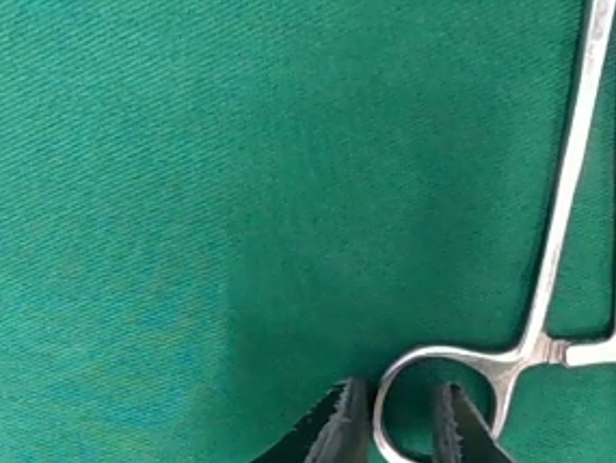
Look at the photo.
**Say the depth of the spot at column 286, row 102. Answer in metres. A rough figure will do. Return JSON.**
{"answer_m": 0.13}

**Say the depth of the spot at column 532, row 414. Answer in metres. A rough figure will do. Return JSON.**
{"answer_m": 0.15}

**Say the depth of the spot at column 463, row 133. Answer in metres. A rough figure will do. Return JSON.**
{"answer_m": 0.13}

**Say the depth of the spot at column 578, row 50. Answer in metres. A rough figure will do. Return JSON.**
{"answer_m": 0.12}

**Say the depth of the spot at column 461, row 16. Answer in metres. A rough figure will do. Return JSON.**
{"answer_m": 0.12}

